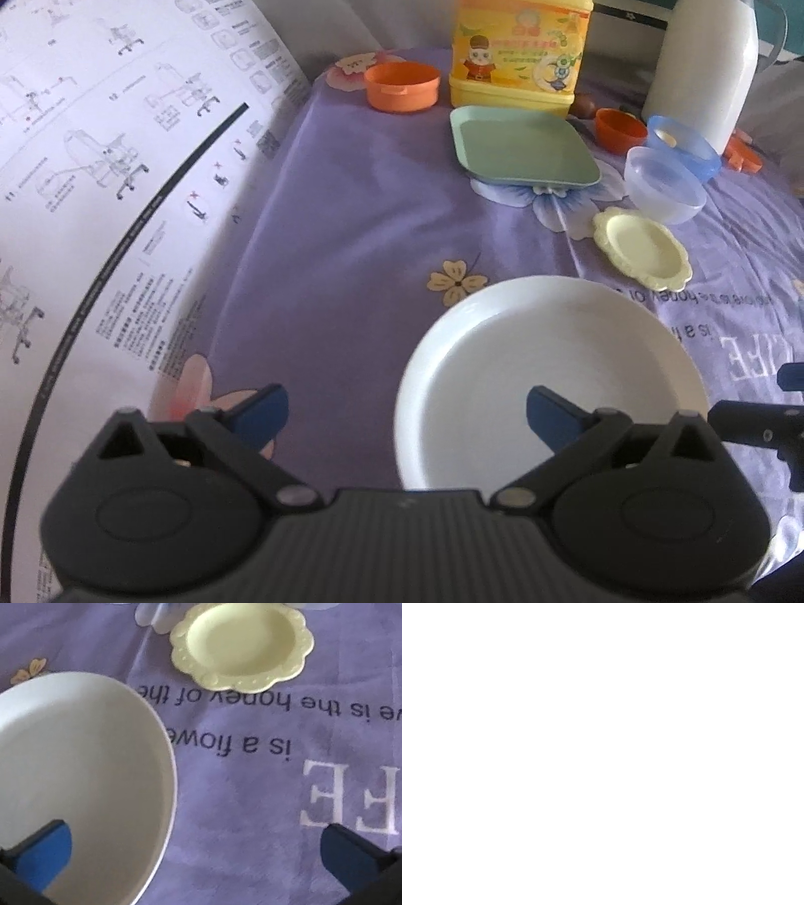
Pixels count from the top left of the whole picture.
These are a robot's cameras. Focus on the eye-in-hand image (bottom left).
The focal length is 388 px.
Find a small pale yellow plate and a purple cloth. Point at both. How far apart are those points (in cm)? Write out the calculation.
Small pale yellow plate: at (242, 641), depth ≈ 26.9 cm
Purple cloth: at (389, 639), depth ≈ 25.0 cm
Gap in the image plane ≈ 10.7 cm
Depth gap = 26.9 - 25.0 = 1.9 cm
Distance = sqrt(gap in the image plane^2 + depth gap^2) = sqrt(10.7^2 + 1.9^2) = 10.9 cm
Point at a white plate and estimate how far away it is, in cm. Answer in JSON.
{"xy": [55, 775], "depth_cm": 23.0}
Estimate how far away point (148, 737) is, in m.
0.220
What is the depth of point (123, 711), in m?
0.236
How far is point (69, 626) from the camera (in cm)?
31.6
